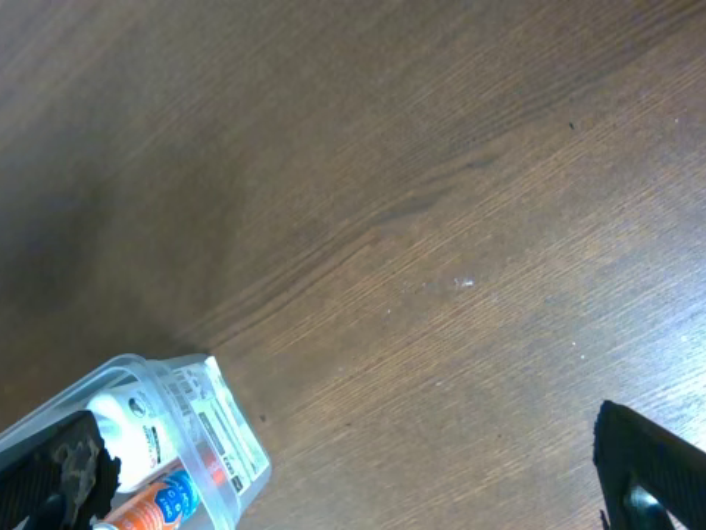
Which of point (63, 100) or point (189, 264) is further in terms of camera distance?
point (63, 100)

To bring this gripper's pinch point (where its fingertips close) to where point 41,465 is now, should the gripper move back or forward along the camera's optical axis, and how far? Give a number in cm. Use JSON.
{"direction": "back", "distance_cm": 2.5}

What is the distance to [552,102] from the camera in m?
0.326

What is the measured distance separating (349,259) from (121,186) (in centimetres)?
20.9

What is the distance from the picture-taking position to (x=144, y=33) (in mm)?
396

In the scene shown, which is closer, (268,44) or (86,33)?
(268,44)

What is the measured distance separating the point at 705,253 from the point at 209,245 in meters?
0.342

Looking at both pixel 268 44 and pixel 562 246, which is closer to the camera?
pixel 562 246

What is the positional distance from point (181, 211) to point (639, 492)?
366 millimetres

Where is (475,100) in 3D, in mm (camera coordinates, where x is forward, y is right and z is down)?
(337, 85, -115)

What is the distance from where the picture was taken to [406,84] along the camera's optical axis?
34.7 centimetres

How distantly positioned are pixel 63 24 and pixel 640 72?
46.7cm

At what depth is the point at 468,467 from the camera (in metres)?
0.332

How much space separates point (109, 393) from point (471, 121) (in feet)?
0.975

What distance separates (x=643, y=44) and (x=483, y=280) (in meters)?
0.184

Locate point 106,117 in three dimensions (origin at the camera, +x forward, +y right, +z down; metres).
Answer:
(0.401, -0.214, -0.128)

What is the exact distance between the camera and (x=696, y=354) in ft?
1.004

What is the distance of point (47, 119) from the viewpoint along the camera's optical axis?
41.5 centimetres

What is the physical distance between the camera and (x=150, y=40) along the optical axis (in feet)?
1.293

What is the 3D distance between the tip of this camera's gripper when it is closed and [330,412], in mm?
269

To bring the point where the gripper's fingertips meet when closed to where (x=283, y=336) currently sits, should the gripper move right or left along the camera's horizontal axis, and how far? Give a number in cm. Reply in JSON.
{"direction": "left", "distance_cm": 4.9}

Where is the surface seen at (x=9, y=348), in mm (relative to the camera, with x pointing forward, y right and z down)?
(417, -314, 76)

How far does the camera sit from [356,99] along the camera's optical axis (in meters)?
0.355

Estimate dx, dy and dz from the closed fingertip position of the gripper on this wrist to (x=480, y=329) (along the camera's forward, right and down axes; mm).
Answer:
(238, 92, 9)

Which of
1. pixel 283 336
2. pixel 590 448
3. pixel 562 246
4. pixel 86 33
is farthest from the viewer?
pixel 86 33

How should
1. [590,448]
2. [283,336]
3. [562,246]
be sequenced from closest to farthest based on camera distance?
[590,448] < [562,246] < [283,336]

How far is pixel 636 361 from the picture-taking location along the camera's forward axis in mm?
313
